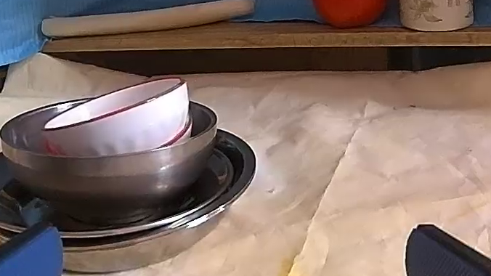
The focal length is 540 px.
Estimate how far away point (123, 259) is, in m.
0.252
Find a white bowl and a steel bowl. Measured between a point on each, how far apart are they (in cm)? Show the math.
White bowl: pixel (144, 116), depth ≈ 27.7 cm
Steel bowl: pixel (112, 189), depth ≈ 26.0 cm
Difference across the image ≈ 3.8 cm
Depth difference = 27.7 - 26.0 = 1.7 cm
Straight-line distance = √(difference across the image² + depth difference²) = √(3.8² + 1.7²) = 4.2 cm
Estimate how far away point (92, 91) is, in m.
0.590
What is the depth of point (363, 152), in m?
0.367
